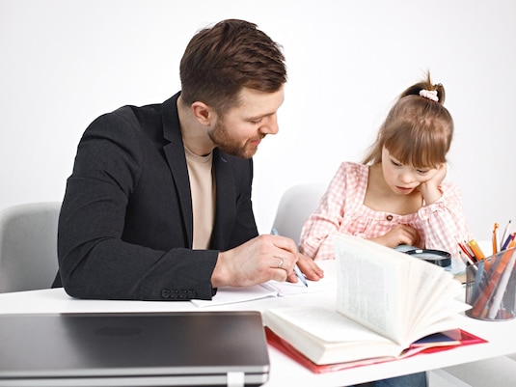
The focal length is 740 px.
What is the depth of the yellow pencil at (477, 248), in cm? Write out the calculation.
Opposite edges: (470, 240), (482, 259)
Physical size across the line of sight: about 4.6 cm
Size in pixels = sqrt((482 - 470)^2 + (259 - 240)^2) = 22 px
Depth = focal length * physical size / size in pixels = 740 * 4.6 / 22 = 154.7 cm
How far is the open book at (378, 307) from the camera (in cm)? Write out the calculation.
Opposite edges: (267, 309), (468, 309)
Physical size across the line of sight: about 32.5 cm
Size in pixels = 468 - 267 = 201 px
Depth = focal length * physical size / size in pixels = 740 * 32.5 / 201 = 119.7 cm
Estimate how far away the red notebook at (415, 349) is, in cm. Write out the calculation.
Opposite edges: (266, 340), (486, 342)
Physical size across the line of sight: about 36.4 cm
Size in pixels = sqrt((486 - 266)^2 + (342 - 340)^2) = 220 px
Depth = focal length * physical size / size in pixels = 740 * 36.4 / 220 = 122.4 cm
